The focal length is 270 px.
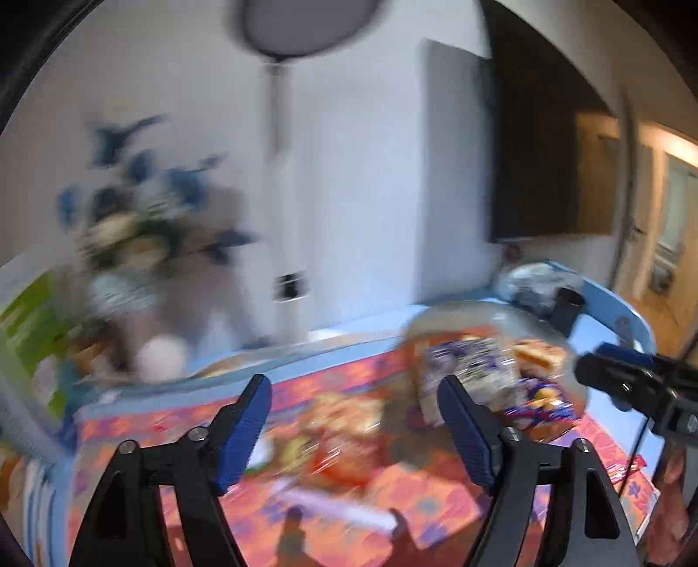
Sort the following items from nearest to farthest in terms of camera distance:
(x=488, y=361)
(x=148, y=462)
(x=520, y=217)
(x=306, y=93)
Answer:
1. (x=148, y=462)
2. (x=488, y=361)
3. (x=306, y=93)
4. (x=520, y=217)

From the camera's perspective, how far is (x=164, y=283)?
0.28 m

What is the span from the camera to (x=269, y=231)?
0.38 meters

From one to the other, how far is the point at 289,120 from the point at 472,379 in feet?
1.12

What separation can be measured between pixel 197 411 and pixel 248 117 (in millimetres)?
403

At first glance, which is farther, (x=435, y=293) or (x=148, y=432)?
(x=435, y=293)

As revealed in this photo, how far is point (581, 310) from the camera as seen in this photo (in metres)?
0.37

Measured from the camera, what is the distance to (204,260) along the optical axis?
13.95 inches

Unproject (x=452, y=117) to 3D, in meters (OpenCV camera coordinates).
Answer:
(0.190, -0.354, 0.385)

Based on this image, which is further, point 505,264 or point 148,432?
point 505,264

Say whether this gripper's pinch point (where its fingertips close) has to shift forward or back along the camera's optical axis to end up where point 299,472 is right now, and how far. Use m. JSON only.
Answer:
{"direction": "forward", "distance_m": 0.091}

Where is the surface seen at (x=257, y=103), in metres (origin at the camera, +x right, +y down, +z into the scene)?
(-0.123, -0.268, 0.263)

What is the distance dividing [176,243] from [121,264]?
3.12 inches

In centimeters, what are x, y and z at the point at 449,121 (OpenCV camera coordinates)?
(18.2, -34.3, 38.7)

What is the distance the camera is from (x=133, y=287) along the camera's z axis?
23.5 cm

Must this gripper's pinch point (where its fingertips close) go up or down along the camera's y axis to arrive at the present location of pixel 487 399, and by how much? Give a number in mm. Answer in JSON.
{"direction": "down", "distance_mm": 49}

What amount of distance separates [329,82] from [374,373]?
0.43 metres

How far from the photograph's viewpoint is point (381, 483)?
234mm

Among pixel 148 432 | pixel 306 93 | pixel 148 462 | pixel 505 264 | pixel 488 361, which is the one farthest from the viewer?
pixel 505 264

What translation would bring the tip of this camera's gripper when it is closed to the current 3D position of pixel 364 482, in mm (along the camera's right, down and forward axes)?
(13, 135, 89)

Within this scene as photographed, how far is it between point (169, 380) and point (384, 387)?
30.6cm

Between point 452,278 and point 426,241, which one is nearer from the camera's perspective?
point 426,241

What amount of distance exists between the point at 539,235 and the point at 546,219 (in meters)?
0.05

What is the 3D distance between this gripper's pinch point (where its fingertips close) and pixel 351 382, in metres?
0.23

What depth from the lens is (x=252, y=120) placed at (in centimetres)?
27.8

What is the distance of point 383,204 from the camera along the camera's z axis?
0.43m

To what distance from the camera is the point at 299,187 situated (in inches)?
14.28
